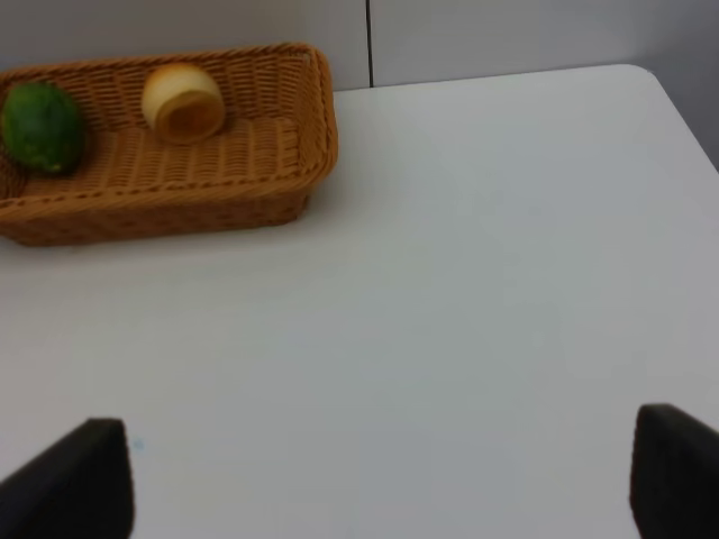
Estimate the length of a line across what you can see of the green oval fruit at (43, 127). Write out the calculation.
Physical size ≈ 7.4 cm
Edge pixels: (43, 83), (43, 171)
Size in pixels = 171 - 83 = 88 px
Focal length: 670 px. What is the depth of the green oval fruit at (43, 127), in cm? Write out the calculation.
Depth = focal length · physical size / size in pixels = 670 · 7.4 / 88 = 56.3 cm
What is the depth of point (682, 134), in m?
0.588
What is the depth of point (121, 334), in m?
0.479
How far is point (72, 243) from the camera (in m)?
0.537
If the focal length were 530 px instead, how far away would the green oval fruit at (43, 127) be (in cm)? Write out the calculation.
Depth = focal length · physical size / size in pixels = 530 · 7.4 / 88 = 44.6 cm
